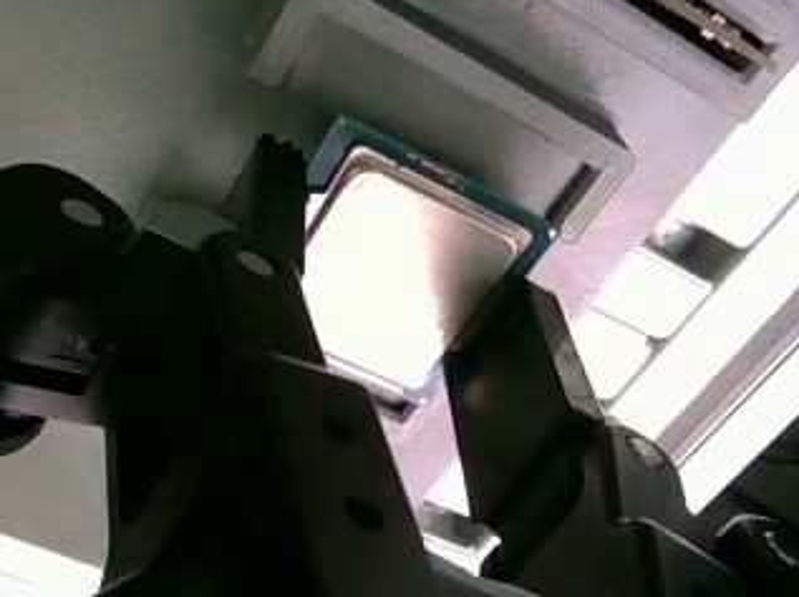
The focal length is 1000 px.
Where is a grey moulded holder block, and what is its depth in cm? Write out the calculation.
Position in the image: (341, 44)
Opposite edges: (271, 8), (616, 186)
Size in pixels = sqrt((616 - 271)^2 + (186 - 8)^2) = 388 px
True size ≈ 5.9 cm
Depth = focal length * true size / size in pixels = 1000 * 5.9 / 388 = 15.2 cm
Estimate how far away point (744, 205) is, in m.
0.178
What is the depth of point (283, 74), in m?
0.144
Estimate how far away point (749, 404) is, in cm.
20.3
